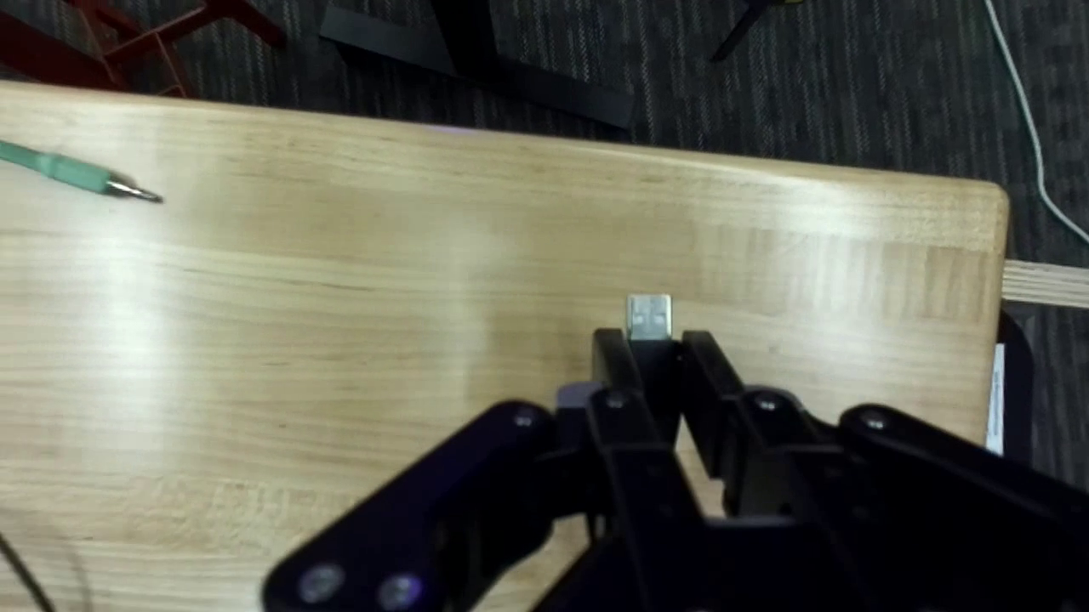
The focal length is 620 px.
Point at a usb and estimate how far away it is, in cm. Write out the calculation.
Pixel: (650, 315)
Opposite edges: (648, 294), (648, 340)
Size in the image = 340 - 294 = 46 px
Physical size: about 1.3 cm
Depth = focal length * physical size / size in the image = 620 * 1.3 / 46 = 17.5 cm
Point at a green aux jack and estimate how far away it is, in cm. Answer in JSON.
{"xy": [80, 172], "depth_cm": 20.8}
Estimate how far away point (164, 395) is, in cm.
21.8
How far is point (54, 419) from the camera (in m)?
0.22
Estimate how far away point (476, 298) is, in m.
0.22
